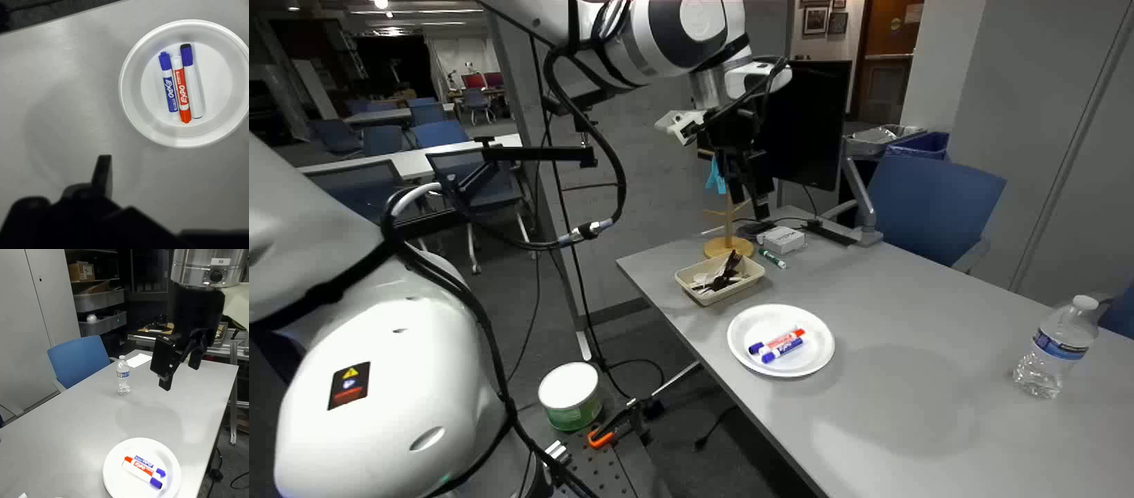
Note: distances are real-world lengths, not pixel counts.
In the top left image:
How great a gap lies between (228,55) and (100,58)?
208 millimetres

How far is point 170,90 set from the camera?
484mm

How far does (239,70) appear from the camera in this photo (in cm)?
46.1

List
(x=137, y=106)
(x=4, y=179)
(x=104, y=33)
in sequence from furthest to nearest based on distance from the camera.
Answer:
(x=4, y=179), (x=137, y=106), (x=104, y=33)

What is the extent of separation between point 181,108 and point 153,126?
6.5 cm

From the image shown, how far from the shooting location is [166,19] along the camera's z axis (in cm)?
45.0

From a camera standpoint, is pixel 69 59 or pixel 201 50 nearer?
pixel 201 50

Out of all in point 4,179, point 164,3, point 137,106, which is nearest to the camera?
point 164,3

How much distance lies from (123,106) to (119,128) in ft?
0.210

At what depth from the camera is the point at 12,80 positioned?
53.0 centimetres

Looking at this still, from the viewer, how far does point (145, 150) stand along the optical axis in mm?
576

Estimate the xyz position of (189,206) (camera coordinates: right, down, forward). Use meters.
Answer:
(0.142, 0.179, 0.637)

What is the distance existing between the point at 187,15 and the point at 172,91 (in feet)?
0.392

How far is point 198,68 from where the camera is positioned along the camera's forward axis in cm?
47.9

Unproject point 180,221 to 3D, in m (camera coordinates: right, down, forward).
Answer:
(0.127, 0.220, 0.661)

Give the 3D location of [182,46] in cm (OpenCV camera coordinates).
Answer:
(9.1, -12.1, 45.4)

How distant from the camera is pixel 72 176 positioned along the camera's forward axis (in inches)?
24.77

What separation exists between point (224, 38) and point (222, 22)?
0.097 ft

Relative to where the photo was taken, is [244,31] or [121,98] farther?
[121,98]

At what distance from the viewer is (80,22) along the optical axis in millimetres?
467

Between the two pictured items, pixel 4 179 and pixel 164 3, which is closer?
pixel 164 3

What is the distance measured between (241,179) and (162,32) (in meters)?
0.341

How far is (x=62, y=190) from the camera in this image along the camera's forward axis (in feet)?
2.138
